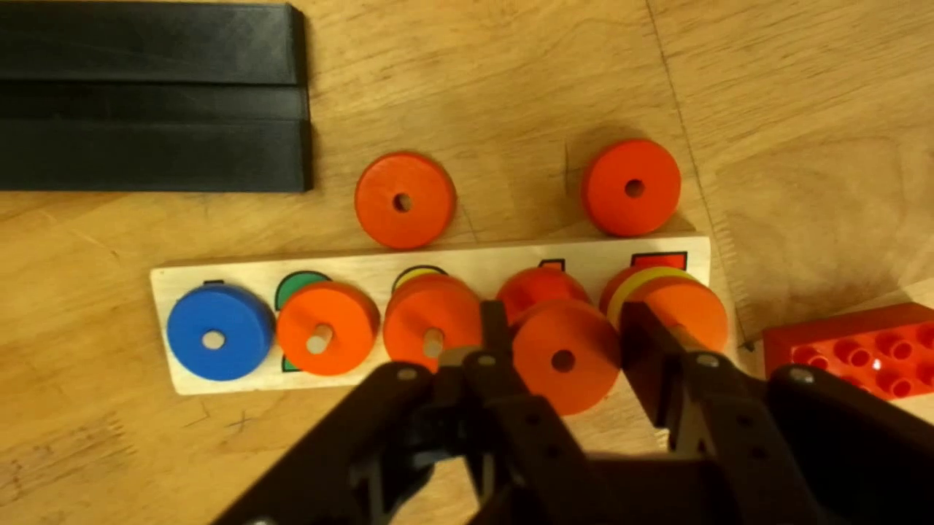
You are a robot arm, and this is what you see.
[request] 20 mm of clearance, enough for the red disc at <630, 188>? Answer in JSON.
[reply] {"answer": false}
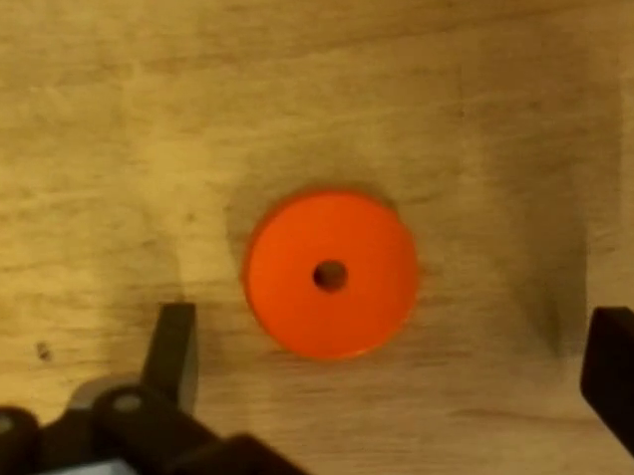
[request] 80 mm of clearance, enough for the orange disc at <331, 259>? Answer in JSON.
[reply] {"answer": true}
